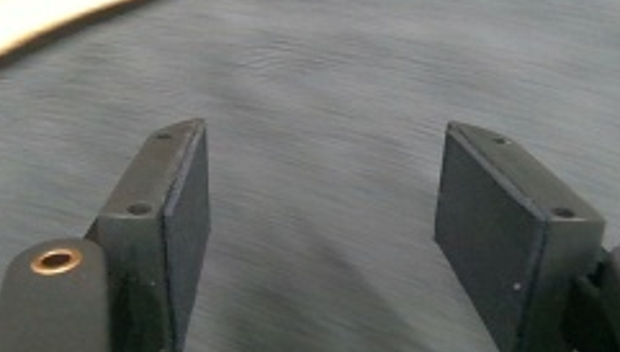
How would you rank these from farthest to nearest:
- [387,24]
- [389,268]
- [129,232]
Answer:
[387,24] > [389,268] > [129,232]

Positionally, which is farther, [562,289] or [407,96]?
[407,96]

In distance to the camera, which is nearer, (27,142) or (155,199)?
(155,199)

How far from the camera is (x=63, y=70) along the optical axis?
15.8cm

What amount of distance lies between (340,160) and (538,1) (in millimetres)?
95

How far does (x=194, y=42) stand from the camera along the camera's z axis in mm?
168

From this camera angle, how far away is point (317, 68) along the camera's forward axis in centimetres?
16.6

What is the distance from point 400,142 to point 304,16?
0.179 feet

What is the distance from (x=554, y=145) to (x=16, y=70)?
15.3 centimetres

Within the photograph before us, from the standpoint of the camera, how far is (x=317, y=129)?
156 millimetres

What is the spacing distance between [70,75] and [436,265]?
11.3 centimetres

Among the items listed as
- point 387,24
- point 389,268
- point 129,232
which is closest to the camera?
point 129,232

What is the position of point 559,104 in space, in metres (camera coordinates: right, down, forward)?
(0.072, -0.021, 0.164)

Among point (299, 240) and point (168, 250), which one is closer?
point (168, 250)

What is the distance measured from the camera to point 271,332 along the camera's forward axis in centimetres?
12.7

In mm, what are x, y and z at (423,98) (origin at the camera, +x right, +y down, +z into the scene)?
(32, -22, 163)

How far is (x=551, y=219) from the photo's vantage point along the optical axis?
0.074 metres

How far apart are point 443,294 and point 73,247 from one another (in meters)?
0.086

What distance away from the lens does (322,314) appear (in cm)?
13.0

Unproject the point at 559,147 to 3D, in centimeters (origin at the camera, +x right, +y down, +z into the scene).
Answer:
(6.8, -0.8, 15.5)

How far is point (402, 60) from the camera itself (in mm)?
170

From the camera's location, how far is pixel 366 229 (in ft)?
0.464
